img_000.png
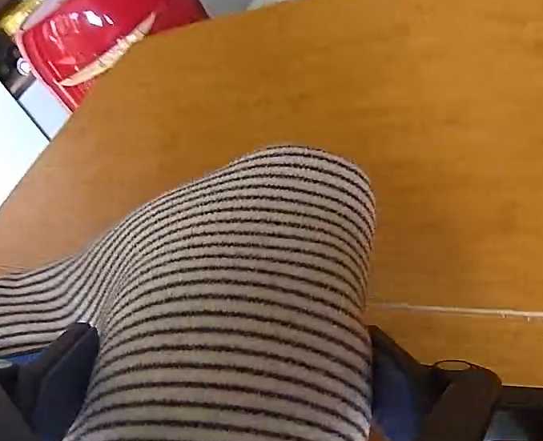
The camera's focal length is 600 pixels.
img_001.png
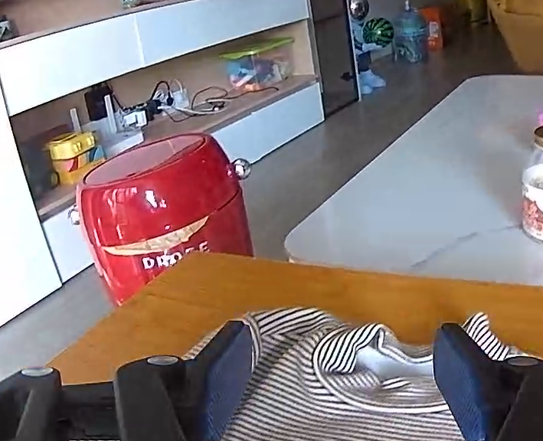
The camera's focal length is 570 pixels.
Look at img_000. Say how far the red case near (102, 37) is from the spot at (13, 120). Roughly 102.2 cm
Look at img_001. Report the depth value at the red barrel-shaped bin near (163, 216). Roughly 79.7 cm
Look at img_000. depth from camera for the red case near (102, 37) Roughly 72.3 cm
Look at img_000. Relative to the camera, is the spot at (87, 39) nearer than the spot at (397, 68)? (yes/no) No
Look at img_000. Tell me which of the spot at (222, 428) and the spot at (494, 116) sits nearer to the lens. The spot at (222, 428)
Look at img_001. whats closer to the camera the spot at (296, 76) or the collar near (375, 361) The collar near (375, 361)
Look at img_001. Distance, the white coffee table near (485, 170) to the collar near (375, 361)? Roughly 70.7 cm
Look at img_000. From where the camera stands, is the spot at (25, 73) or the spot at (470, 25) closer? The spot at (470, 25)
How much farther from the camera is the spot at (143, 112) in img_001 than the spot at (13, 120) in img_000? 70.1 cm
